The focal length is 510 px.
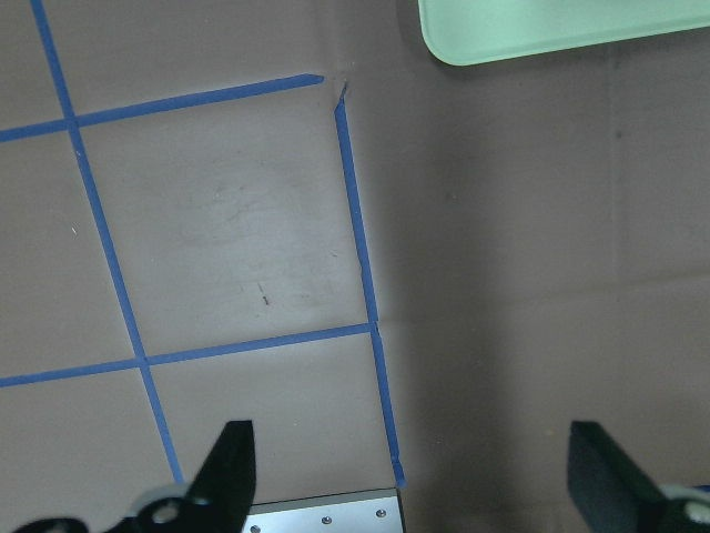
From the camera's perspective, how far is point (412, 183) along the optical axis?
1.541 ft

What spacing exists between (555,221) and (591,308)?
96 millimetres

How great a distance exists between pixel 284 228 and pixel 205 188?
8.0 cm

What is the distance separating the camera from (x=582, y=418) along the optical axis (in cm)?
53.2

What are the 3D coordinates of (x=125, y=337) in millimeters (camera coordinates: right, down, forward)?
(-231, 71, 507)

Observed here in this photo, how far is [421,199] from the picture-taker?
474mm

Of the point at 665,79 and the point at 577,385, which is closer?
the point at 665,79

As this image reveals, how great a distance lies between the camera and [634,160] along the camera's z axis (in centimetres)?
46.5

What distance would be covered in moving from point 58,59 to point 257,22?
17.7 centimetres

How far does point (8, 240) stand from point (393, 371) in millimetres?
389

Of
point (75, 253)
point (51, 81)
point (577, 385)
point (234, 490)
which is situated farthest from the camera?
point (577, 385)

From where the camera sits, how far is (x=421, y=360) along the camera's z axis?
1.689ft

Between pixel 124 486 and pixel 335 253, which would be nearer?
pixel 335 253

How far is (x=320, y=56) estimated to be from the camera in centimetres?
44.1

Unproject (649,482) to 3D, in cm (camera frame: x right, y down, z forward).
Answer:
(6.4, 4.8, 11.3)

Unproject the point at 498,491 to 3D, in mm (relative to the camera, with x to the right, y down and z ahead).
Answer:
(150, 244, 554)

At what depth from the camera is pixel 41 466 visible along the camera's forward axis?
21.47 inches

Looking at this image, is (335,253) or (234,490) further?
(335,253)

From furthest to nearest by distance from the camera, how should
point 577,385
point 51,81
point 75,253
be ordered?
1. point 577,385
2. point 75,253
3. point 51,81

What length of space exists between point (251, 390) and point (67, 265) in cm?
21.4

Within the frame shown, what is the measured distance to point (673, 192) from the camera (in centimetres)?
47.3

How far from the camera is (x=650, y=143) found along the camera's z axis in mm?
461
